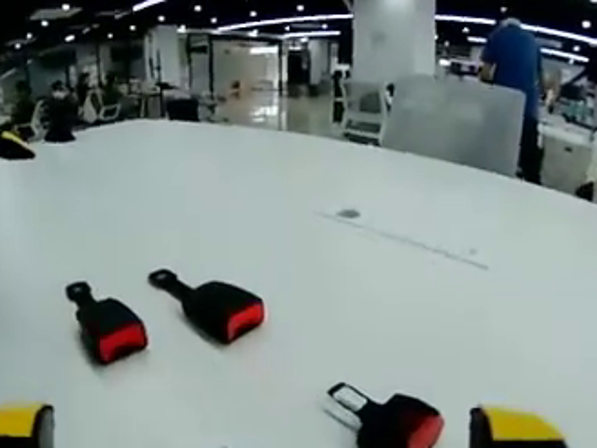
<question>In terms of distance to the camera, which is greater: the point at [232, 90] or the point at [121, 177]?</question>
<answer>The point at [232, 90].</answer>
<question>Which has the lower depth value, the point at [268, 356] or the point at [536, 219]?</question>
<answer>The point at [268, 356].</answer>
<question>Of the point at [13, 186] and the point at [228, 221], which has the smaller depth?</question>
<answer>The point at [228, 221].</answer>
